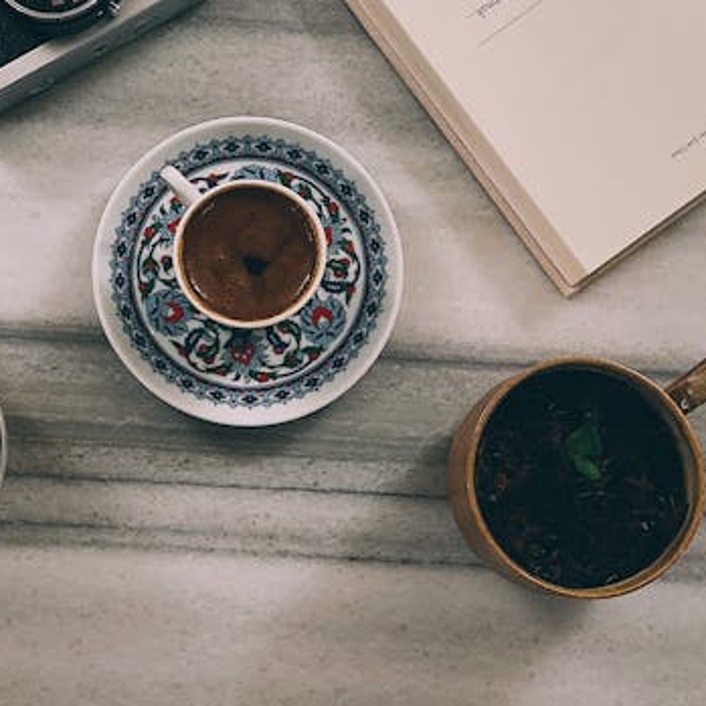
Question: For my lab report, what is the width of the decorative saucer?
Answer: 0.113 metres

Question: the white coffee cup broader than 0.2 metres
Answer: no

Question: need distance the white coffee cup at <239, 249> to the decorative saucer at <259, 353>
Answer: 0.041 metres

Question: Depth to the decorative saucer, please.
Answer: 0.690 metres

